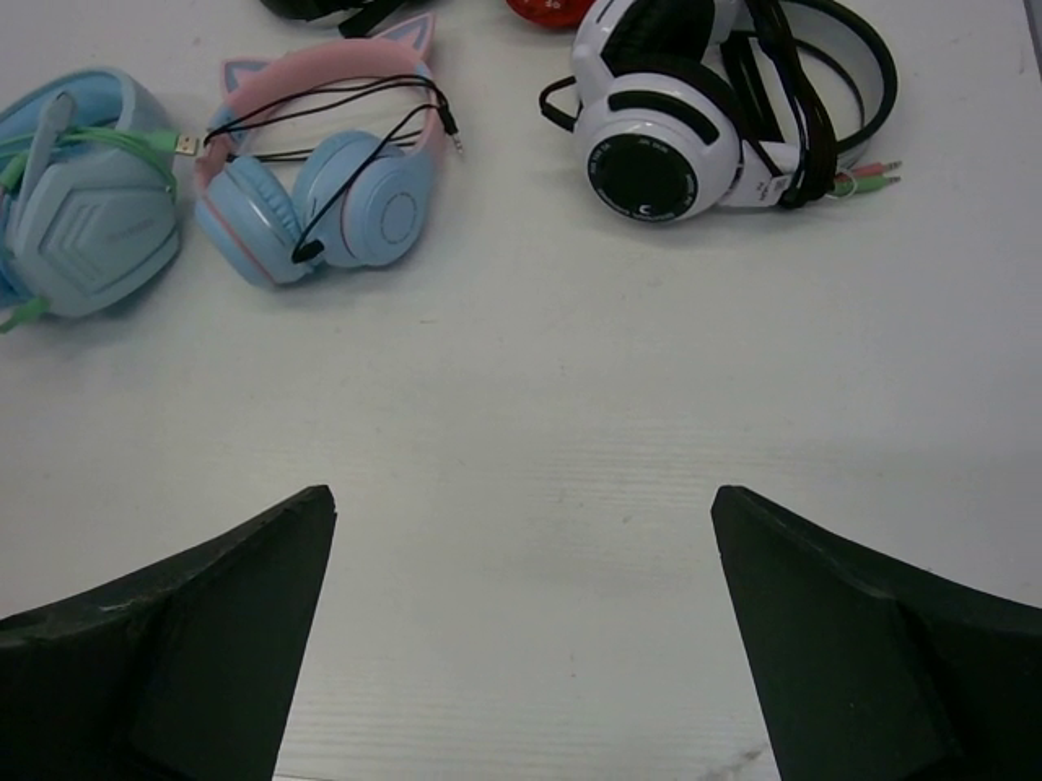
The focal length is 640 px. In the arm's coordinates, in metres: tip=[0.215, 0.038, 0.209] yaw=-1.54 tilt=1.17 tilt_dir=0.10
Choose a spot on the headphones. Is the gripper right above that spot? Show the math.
Headphones: at (678, 142)
Where the gripper would land: (588, 563)
Gap right in the image ≈ 0.060 m
Gap up in the image ≈ 0.209 m
Image right, in the arm's axes = (cos(yaw), sin(yaw)) = (cos(-1.54), sin(-1.54)) = (0.031, -1.000)
Image up, in the arm's axes = (-sin(yaw), cos(yaw)) = (1.000, 0.031)
Move = gap right × image right + gap up × image up = 0.060 × (0.031, -1.000) + 0.209 × (1.000, 0.031) = (0.211, -0.054) m
New position = tip + move = (0.215, 0.038) + (0.211, -0.054) = (0.426, -0.016) m
Length of the move = √(0.211² + (-0.054)²) = 0.218 m
Lined up (within 0.02 m)? 0.218 ≥ 0.02, so no
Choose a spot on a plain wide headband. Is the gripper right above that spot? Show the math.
Plain wide headband: at (349, 57)
Where the gripper would land: (588, 563)
Gap right in the image ≈ -0.164 m
Gap up in the image ≈ 0.368 m
Image right, in the arm's axes = (cos(yaw), sin(yaw)) = (cos(-1.54), sin(-1.54)) = (0.031, -1.000)
Image up, in the arm's axes = (-sin(yaw), cos(yaw)) = (1.000, 0.031)
Move = gap right × image right + gap up × image up = -0.164 × (0.031, -1.000) + 0.368 × (1.000, 0.031) = (0.363, 0.175) m
New position = tip + move = (0.215, 0.038) + (0.363, 0.175) = (0.578, 0.213) m
Length of the move = √(0.363² + 0.175²) = 0.403 m
Lined up (within 0.02 m)? 0.403 ≥ 0.02, so no
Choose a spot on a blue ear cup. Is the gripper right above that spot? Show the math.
Blue ear cup: at (245, 212)
Where the gripper would land: (588, 563)
Gap right in the image ≈ -0.190 m
Gap up in the image ≈ 0.198 m
Image right, in the arm's axes = (cos(yaw), sin(yaw)) = (cos(-1.54), sin(-1.54)) = (0.031, -1.000)
Image up, in the arm's axes = (-sin(yaw), cos(yaw)) = (1.000, 0.031)
Move = gap right × image right + gap up × image up = -0.190 × (0.031, -1.000) + 0.198 × (1.000, 0.031) = (0.192, 0.196) m
New position = tip + move = (0.215, 0.038) + (0.192, 0.196) = (0.407, 0.234) m
Length of the move = √(0.192² + 0.196²) = 0.274 m
Lined up (within 0.02 m)? 0.274 ≥ 0.02, so no
